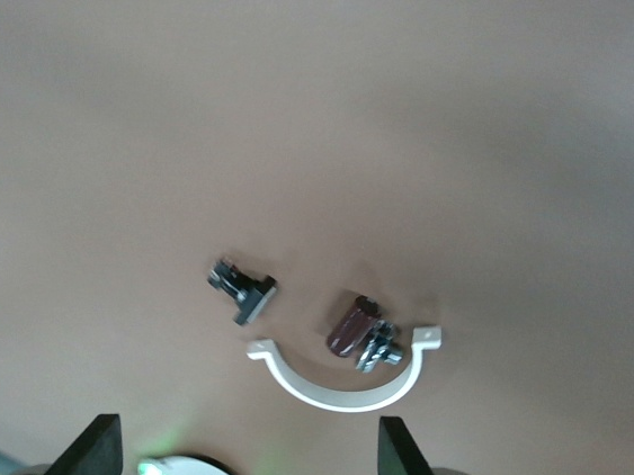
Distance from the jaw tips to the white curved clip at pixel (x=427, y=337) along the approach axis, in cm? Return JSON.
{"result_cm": 24.8}
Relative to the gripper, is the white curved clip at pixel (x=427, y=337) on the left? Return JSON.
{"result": false}
